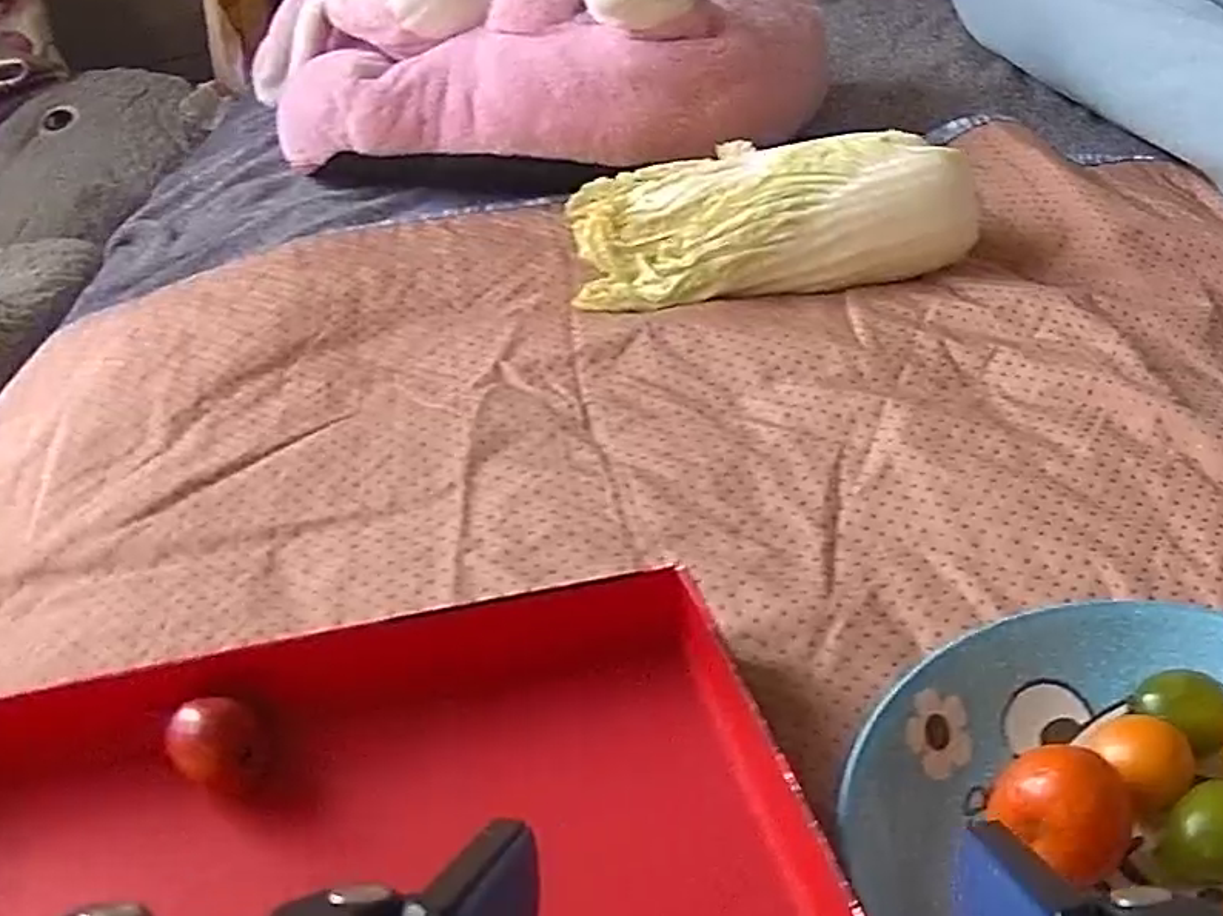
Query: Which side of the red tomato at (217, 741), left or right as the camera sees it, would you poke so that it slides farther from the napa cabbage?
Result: Right
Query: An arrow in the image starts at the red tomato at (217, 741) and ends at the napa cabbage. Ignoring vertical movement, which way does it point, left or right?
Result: Right
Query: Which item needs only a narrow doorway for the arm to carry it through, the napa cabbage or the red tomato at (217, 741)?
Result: The red tomato
